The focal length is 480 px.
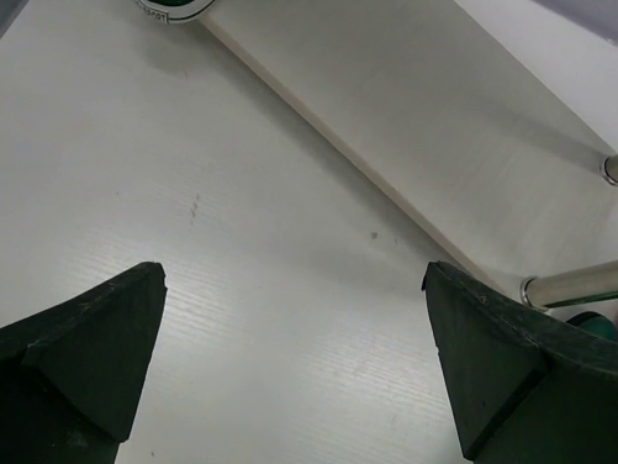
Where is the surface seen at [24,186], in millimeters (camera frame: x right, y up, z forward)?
(-225, 36, 379)

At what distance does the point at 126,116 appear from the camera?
41.3 cm

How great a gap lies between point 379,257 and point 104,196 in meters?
0.240

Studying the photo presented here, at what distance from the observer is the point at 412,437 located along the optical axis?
404mm

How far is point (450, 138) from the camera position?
1.351 feet

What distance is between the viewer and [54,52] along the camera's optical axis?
16.22 inches

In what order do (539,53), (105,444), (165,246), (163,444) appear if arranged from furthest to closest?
1. (539,53)
2. (165,246)
3. (163,444)
4. (105,444)

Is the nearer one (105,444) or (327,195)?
(105,444)

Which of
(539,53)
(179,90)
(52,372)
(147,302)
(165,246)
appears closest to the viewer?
(52,372)

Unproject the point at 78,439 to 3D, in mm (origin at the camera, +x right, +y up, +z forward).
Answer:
(-46, -41, 97)

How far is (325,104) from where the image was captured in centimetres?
39.0

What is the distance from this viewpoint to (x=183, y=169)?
0.413 metres

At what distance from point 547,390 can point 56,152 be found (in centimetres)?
40.9

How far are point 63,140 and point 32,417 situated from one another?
14.43 inches

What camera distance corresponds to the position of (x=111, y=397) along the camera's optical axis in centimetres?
11.2

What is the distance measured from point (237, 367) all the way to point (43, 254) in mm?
173

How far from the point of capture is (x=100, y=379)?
4.18 inches

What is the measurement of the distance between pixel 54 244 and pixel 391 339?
0.285 meters

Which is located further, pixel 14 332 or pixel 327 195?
pixel 327 195

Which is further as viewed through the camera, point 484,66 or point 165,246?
point 484,66

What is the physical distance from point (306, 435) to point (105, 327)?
1.022 ft

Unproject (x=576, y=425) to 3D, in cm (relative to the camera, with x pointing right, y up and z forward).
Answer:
(3.7, -2.7, 6.6)

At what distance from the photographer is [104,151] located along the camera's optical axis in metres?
0.401
